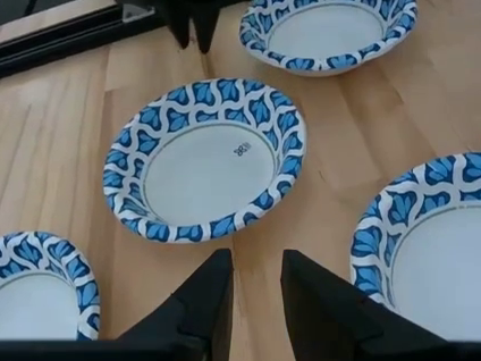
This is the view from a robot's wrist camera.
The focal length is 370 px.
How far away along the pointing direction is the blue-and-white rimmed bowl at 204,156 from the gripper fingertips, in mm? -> approx. 262 millimetres
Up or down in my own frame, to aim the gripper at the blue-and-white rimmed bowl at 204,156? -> down
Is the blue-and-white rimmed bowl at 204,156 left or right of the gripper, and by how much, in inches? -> 1.5 inches left
